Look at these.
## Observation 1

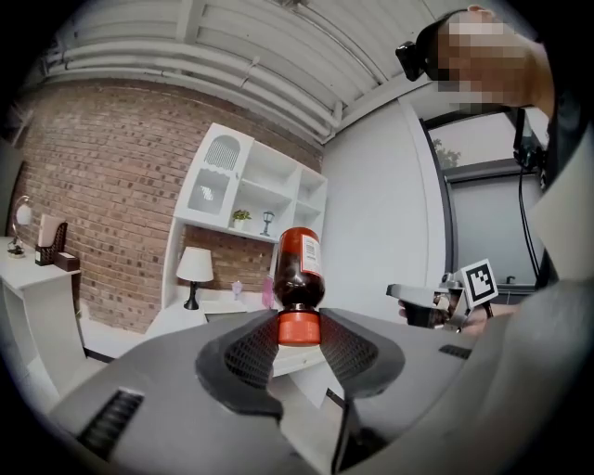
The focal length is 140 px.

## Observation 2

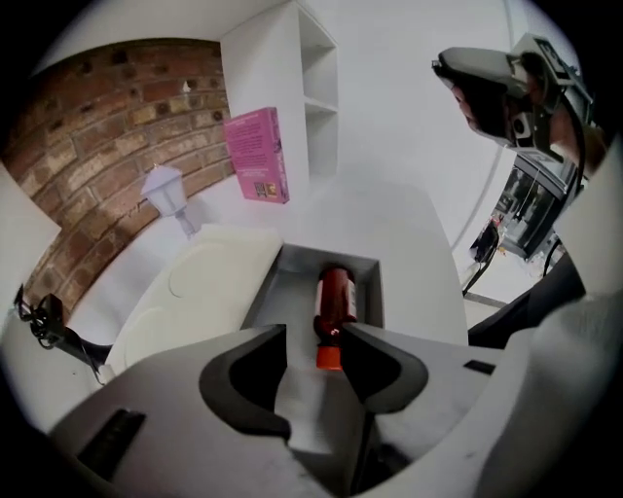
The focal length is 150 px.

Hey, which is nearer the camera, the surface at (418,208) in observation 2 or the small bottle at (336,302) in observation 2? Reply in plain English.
Of the two, the surface at (418,208) in observation 2 and the small bottle at (336,302) in observation 2, the one nearest the camera is the small bottle at (336,302) in observation 2.
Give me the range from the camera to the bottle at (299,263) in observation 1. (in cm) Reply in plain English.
The picture puts the bottle at (299,263) in observation 1 at a depth of 11.6 cm.
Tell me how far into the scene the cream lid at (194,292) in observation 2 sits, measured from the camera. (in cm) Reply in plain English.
The z-distance from the camera to the cream lid at (194,292) in observation 2 is 12.8 cm.
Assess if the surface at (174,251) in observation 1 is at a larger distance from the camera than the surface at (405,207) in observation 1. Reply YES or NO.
NO
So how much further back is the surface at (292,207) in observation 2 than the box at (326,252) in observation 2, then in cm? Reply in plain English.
How much farther the surface at (292,207) in observation 2 is than the box at (326,252) in observation 2 from the camera: 21.3 cm.
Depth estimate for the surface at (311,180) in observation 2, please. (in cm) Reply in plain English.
The surface at (311,180) in observation 2 appears at a camera distance of 53.4 cm.
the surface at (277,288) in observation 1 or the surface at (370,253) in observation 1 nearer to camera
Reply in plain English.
Comparing the surface at (277,288) in observation 1 and the surface at (370,253) in observation 1, the smaller distance from the camera belongs to the surface at (277,288) in observation 1.
